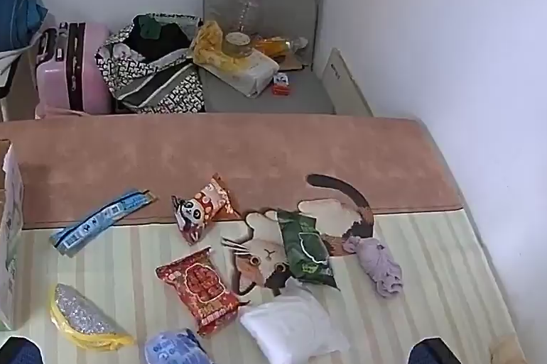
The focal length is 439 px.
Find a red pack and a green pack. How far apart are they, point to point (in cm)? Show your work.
Red pack: pixel (204, 290), depth ≈ 57.2 cm
Green pack: pixel (305, 257), depth ≈ 61.5 cm
Difference across the image ≈ 14.6 cm
Depth difference = 61.5 - 57.2 = 4.3 cm
Straight-line distance = √(difference across the image² + depth difference²) = √(14.6² + 4.3²) = 15.2 cm
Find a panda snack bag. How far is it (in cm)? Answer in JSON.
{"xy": [202, 207], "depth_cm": 64.0}
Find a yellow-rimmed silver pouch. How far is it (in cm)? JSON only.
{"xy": [85, 319], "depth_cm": 51.6}
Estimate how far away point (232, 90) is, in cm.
129.0
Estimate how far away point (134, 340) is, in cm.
51.0
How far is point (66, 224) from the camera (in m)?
0.626
